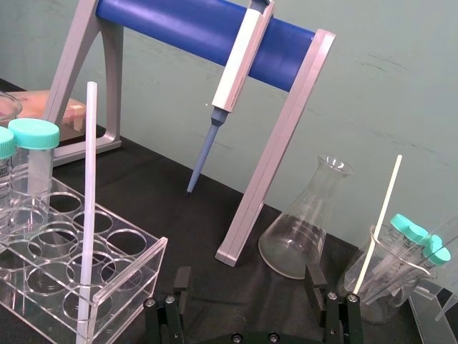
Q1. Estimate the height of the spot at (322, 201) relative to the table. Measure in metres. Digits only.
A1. 0.105

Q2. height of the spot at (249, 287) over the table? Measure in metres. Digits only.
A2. 0.000

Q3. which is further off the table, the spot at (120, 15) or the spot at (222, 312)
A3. spot at (120, 15)

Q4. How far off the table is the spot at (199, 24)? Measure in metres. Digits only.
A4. 0.236

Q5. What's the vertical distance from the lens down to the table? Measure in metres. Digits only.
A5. 0.236

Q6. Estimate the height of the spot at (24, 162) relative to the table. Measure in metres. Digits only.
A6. 0.101

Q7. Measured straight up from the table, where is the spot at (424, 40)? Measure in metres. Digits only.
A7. 0.343

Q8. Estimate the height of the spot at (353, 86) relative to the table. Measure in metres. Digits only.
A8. 0.223

